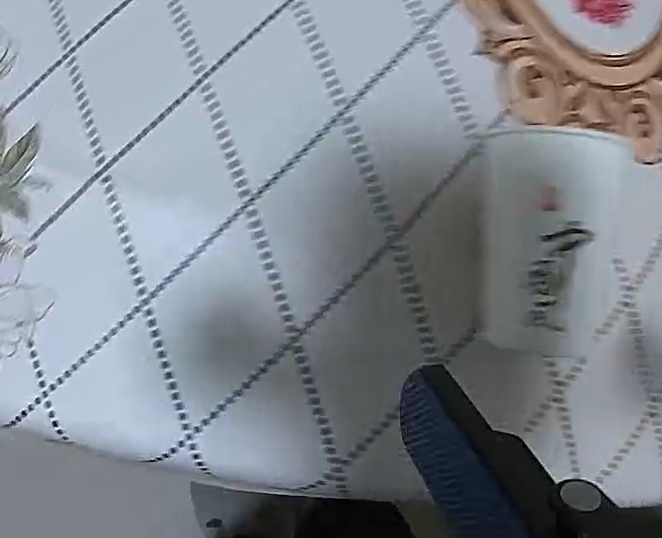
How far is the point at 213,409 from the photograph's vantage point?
0.27 meters

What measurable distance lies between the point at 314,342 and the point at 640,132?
0.22 m

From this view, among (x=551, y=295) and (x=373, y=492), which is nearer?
(x=551, y=295)

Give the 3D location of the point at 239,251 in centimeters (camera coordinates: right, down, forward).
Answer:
(-4.2, -0.8, 27.3)

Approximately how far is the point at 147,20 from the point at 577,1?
0.25m

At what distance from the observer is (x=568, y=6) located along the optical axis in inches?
12.25

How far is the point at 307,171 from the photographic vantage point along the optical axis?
0.28m

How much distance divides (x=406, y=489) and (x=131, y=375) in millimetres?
143

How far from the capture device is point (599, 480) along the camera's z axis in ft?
0.97

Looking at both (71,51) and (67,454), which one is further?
(67,454)

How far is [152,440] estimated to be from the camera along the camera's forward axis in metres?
0.26

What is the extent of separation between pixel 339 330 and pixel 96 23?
0.19 m

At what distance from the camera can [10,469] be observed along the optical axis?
3.040 feet

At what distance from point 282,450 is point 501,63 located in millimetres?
223

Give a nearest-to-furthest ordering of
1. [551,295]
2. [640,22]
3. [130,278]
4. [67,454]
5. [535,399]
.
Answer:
[551,295] → [130,278] → [535,399] → [640,22] → [67,454]

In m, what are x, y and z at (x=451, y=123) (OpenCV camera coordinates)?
(0.062, -0.071, 0.294)

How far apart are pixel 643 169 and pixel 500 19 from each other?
0.12m

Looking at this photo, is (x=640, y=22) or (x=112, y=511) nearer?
(x=640, y=22)

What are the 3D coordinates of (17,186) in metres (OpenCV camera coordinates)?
(-0.149, -0.038, 0.258)

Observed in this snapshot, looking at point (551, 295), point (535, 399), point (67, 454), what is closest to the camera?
point (551, 295)

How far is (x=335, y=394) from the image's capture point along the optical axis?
276 millimetres

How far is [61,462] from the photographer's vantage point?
0.94 metres

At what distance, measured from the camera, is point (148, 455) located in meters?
0.26
